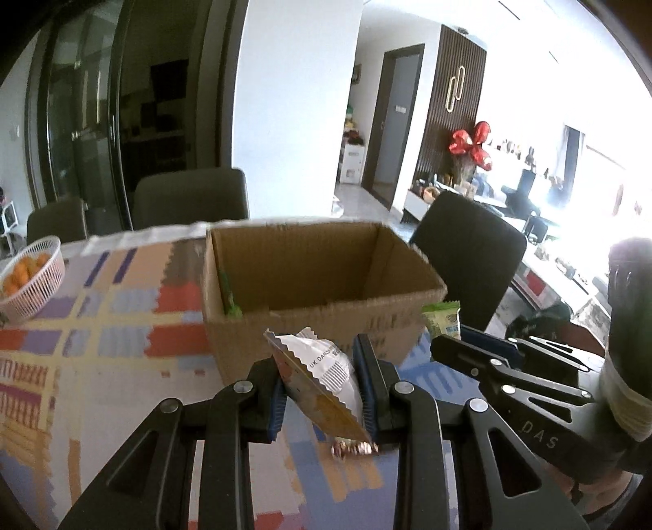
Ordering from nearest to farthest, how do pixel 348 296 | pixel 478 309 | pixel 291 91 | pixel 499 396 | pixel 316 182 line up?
pixel 499 396 → pixel 348 296 → pixel 478 309 → pixel 291 91 → pixel 316 182

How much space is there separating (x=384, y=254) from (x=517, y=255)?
1.648 feet

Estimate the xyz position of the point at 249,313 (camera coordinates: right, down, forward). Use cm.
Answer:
(-10.9, 5.3, 35.9)

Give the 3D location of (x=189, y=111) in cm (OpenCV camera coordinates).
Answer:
(-79.9, -99.6, 109.9)

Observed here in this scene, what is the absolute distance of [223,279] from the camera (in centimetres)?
30.8

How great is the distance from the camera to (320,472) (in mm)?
204

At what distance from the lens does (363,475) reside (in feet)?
0.671

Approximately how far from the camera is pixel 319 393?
0.081 m

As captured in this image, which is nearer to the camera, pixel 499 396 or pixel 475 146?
pixel 499 396

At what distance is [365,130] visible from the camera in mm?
3123

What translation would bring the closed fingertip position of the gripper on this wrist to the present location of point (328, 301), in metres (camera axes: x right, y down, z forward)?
(0.008, 0.003, 0.265)

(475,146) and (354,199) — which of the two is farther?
(354,199)

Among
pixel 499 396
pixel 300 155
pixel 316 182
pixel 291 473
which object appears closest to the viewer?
pixel 499 396

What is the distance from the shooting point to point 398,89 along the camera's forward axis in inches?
99.88

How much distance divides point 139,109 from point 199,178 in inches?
124.06

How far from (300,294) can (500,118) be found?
324.0 centimetres

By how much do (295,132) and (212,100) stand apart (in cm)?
52.0

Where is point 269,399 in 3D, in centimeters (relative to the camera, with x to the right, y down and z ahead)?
(-1.8, 4.1, 7.7)

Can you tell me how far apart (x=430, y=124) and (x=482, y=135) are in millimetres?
656

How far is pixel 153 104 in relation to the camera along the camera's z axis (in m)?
2.102

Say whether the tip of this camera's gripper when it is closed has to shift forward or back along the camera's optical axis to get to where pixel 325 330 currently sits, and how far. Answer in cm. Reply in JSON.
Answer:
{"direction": "forward", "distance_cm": 7.6}

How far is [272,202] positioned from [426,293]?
1.293m

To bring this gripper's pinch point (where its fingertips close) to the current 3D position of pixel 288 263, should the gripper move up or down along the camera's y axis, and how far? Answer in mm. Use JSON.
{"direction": "up", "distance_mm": 53}

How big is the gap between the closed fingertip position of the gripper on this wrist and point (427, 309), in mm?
86

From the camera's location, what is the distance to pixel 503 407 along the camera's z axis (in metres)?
0.082

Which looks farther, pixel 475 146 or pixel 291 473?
pixel 475 146

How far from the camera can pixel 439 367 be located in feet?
1.079
